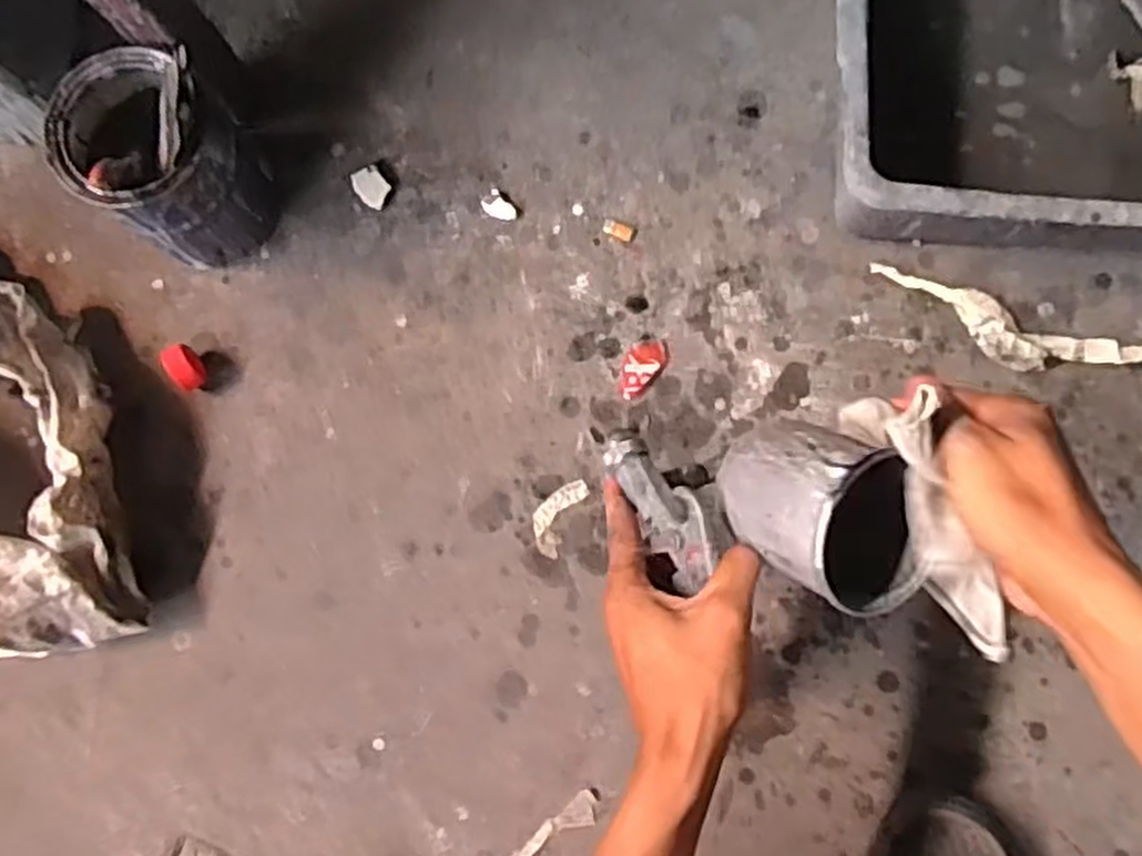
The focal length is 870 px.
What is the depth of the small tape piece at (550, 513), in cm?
64.6
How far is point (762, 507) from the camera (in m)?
0.403
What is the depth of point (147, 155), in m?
0.573
